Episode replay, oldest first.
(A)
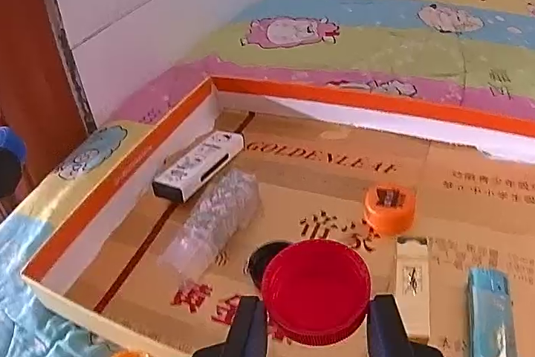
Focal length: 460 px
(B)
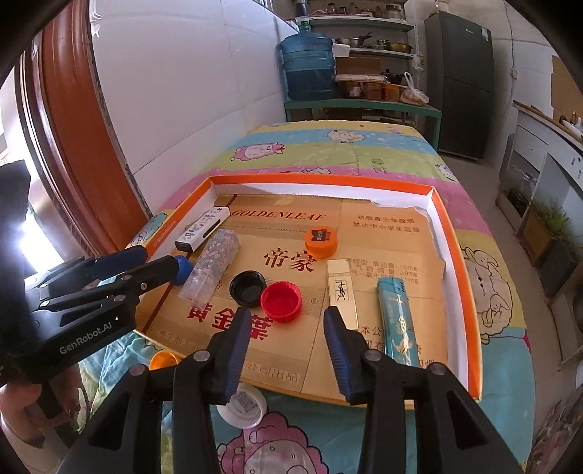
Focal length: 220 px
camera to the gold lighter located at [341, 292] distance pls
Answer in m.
0.154 meters or so.
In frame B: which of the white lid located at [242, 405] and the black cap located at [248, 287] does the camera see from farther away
Farther: the black cap
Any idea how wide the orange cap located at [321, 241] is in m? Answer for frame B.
It's about 0.029 meters across.
